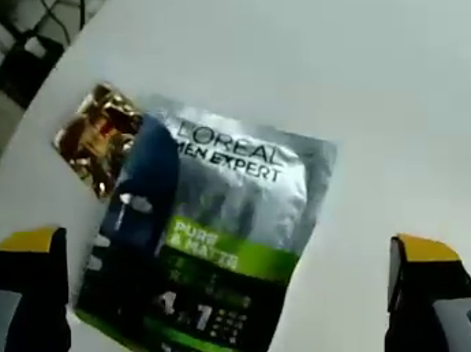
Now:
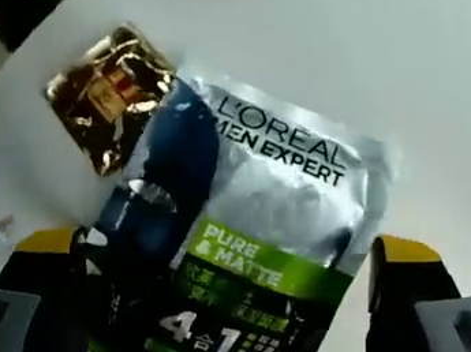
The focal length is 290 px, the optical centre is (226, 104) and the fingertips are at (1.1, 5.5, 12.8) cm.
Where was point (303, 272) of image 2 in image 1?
[256, 254]
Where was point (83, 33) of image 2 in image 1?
[73, 93]
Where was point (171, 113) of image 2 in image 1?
[142, 142]
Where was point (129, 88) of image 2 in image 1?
[110, 131]
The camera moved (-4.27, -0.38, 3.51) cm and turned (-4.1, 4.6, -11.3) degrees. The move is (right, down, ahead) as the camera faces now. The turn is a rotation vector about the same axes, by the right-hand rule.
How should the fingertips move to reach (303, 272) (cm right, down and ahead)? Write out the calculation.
Same point in image 1: (256, 254)
Lens distortion: too large to triangulate
Depth ≈ 10.5 cm
Right of the camera ≈ 3.2 cm
Down from the camera ≈ 7.1 cm
From the fingertips = (right, down, depth) - fingertips = (3.2, 7.1, 10.5) - (1.1, 5.5, 12.8) = (2.1, 1.6, -2.3) cm
Between the fingers? maybe
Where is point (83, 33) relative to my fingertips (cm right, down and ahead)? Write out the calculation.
Same point in image 1: (73, 93)
Lens distortion: too large to triangulate
Depth ≈ 15.3 cm
Right of the camera ≈ -8.5 cm
Down from the camera ≈ -4.2 cm
From the fingertips = (right, down, depth) - fingertips = (-8.5, -4.2, 15.3) - (1.1, 5.5, 12.8) = (-9.6, -9.7, 2.5) cm
Between the fingers? no
